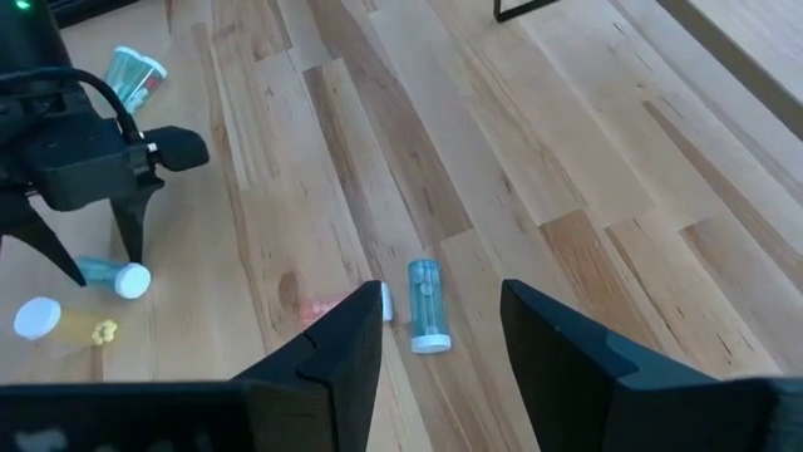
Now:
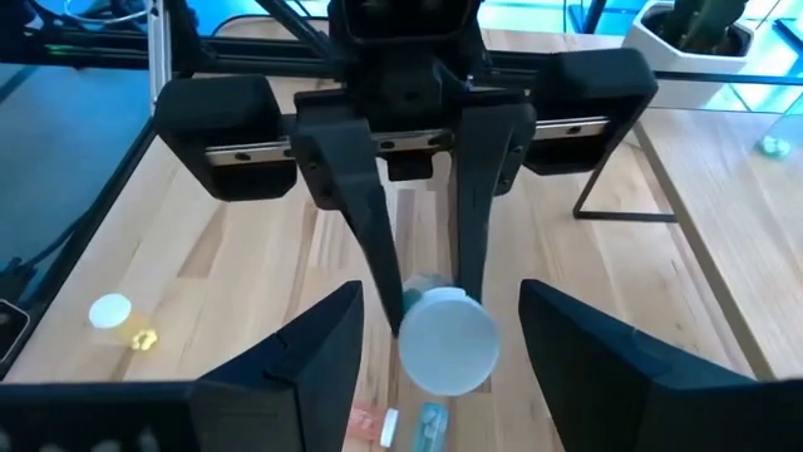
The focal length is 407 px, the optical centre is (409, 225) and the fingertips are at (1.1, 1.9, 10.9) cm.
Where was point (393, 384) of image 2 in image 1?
[373, 261]
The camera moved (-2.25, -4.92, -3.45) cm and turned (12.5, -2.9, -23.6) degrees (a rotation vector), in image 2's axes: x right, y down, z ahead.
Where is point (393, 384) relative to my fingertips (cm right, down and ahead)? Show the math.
Same point in image 1: (373, 261)
Lens distortion: small
With the camera's turn undone = (373, 261) rotated by (-12.5, 2.9, 23.6) degrees = (362, 337)
Shift in y = 337 - 384 = -47 px
Pixels from centre = 337 - 225 = 112 px
Depth = (focal length × move down - pixels from centre × move ahead) / shift = (407 × (-4.92) - 112 × (-3.45)) / (-47) = (-2002.44 - (-386.4)) / (-47) = -1616.04 / (-47) = 34.4 cm
Right of the camera = (x - centre x) × depth / focal length = (393 - 409) × 34.4 / 407 = -1.4 cm
Down from the camera = (y - centre y) × depth / focal length = (384 - 225) × 34.4 / 407 = 13.4 cm
Offset = (right, down, depth) - fingertips = (-1.4, 13.4, 34.4) - (1.1, 1.9, 10.9) = (-2.5, 11.5, 23.5) cm
If I closed now, would that point be between the fingertips? no
